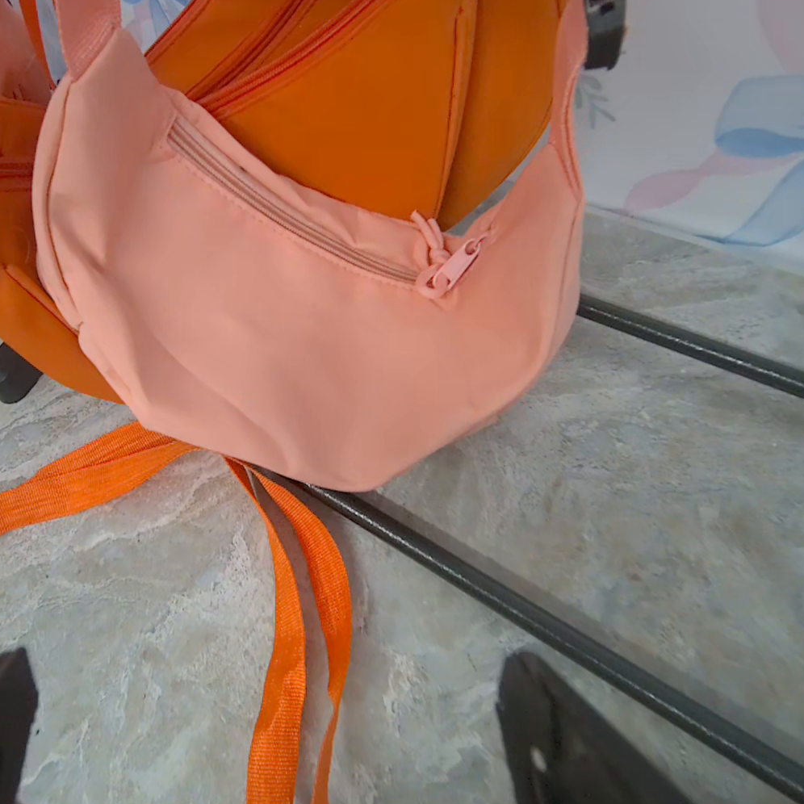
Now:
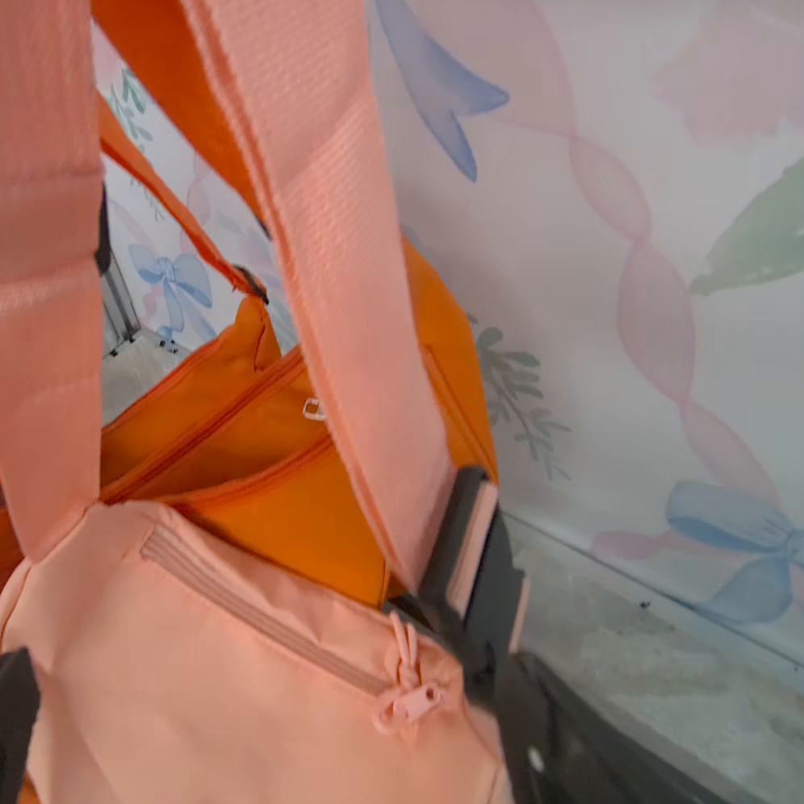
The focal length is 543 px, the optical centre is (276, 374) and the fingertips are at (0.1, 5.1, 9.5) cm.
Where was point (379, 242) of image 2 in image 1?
out of view
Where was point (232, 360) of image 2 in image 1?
out of view
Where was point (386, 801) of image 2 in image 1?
[441, 351]
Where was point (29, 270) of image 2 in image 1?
out of view
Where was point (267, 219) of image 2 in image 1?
out of view
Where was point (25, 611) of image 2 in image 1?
[69, 156]
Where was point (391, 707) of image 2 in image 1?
[430, 280]
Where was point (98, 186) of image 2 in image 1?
out of view
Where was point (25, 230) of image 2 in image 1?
out of view
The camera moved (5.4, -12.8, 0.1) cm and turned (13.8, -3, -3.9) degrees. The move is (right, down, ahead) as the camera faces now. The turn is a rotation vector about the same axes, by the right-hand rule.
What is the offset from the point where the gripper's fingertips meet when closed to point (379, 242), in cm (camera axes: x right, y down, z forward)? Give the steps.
In image 1: out of view, so can't triangulate
Depth ≈ 11.3 cm
Right of the camera ≈ 2.2 cm
Down from the camera ≈ -2.6 cm
Offset = (right, down, depth) - fingertips = (2.2, -2.6, 11.3) - (0.1, 5.1, 9.5) = (2.1, -7.7, 1.8) cm
Between the fingers? no
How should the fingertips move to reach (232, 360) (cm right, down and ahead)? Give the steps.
In image 1: out of view, so can't triangulate
Depth ≈ 34.2 cm
Right of the camera = (x - centre x) * depth / focal length = (232 - 276) * 34.2 / 543 = -2.8 cm
Down from the camera = (y - centre y) * depth / focal length = (360 - 374) * 34.2 / 543 = -0.9 cm
Offset = (right, down, depth) - fingertips = (-2.8, -0.9, 34.2) - (0.1, 5.1, 9.5) = (-2.9, -6.0, 24.7) cm
Between the fingers? no
